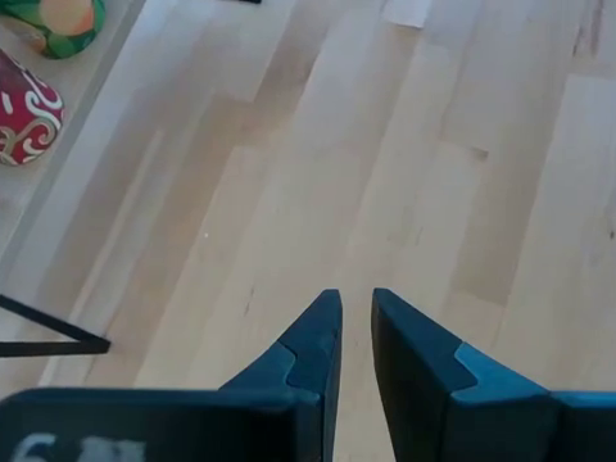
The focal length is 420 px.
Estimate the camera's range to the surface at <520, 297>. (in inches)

Approximately 13.2 in.

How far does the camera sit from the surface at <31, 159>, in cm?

About 27.9 cm.

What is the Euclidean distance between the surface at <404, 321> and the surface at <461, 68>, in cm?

38.4 cm

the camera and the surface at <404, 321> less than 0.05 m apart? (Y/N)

N

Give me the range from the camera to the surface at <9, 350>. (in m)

0.288 m, roughly.

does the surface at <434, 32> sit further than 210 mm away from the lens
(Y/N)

Y

